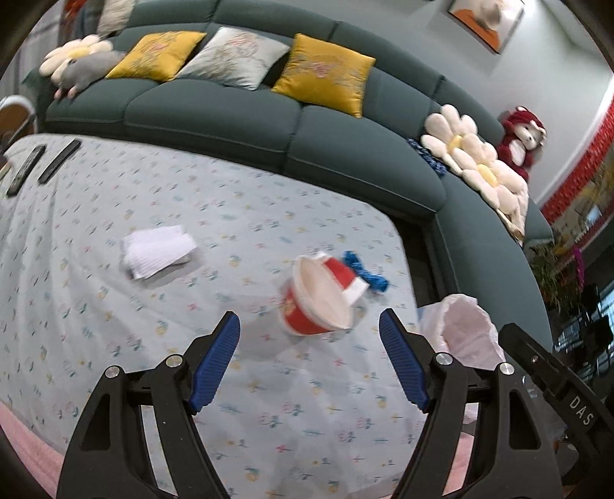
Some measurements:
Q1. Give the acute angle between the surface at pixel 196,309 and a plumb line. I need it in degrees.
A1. 90

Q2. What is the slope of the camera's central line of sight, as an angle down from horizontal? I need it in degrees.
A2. 48

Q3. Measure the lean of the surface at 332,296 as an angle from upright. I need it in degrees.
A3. 81

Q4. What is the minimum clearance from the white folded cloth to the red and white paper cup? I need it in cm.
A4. 12.9

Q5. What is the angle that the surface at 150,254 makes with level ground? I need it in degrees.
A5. 5

